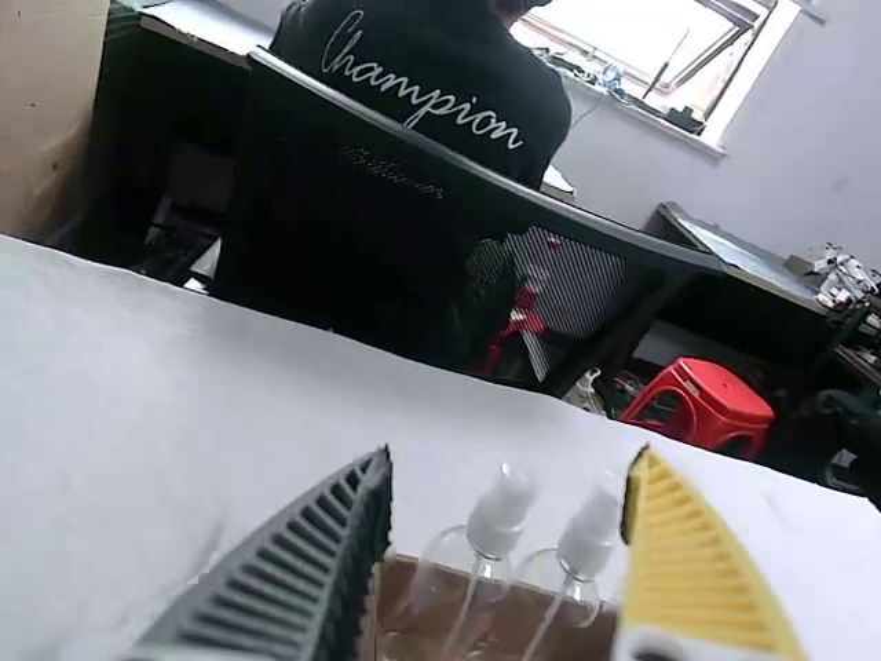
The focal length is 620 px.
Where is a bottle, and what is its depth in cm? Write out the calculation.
Pixel: (463, 572)
Edge pixels: (426, 549), (504, 591)
Apparent size = √((504 − 426)² + (591 − 549)²) = 89 px
Actual size ≈ 4.1 cm
Depth = focal length × actual size / apparent size = 620 × 4.1 / 89 = 28.6 cm
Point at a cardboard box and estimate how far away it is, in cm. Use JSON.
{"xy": [50, 37], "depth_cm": 101.9}
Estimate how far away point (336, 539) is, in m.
0.098
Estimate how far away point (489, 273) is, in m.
0.595
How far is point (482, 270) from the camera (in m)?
0.593
